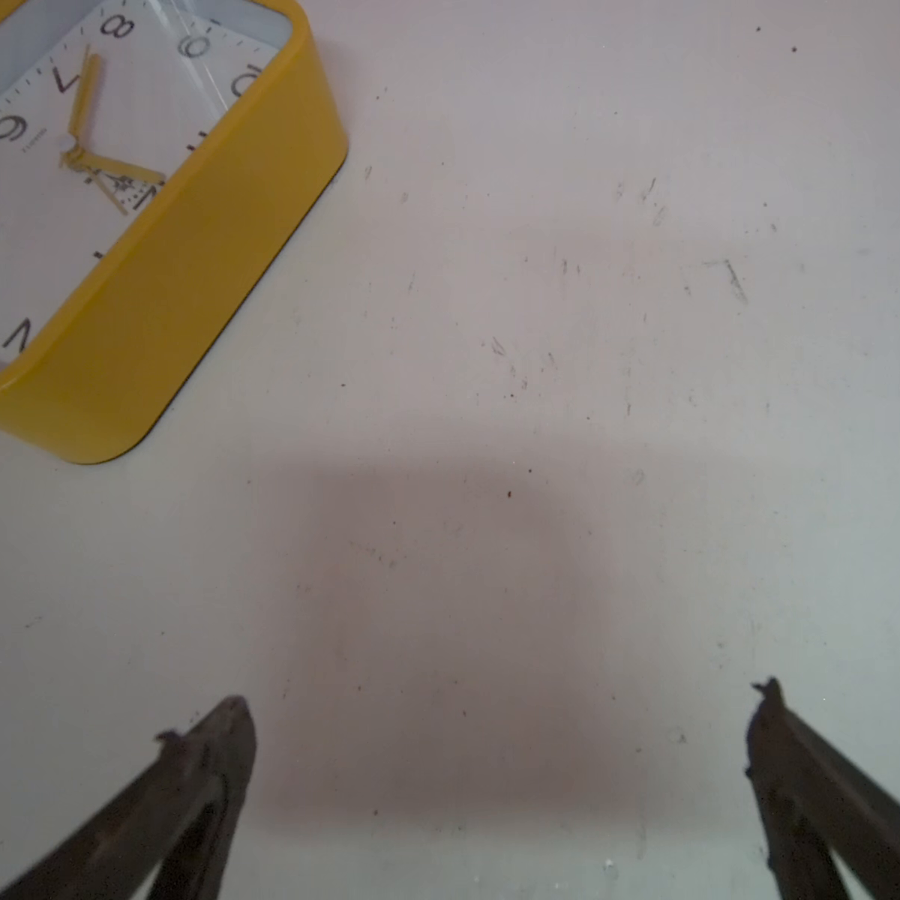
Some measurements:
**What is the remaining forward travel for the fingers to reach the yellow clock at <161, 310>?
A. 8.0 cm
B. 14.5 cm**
A

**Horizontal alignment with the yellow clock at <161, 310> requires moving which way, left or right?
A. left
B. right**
A

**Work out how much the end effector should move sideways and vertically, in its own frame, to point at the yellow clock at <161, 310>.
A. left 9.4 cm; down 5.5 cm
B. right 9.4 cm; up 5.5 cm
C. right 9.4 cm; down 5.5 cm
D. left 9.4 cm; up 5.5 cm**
D

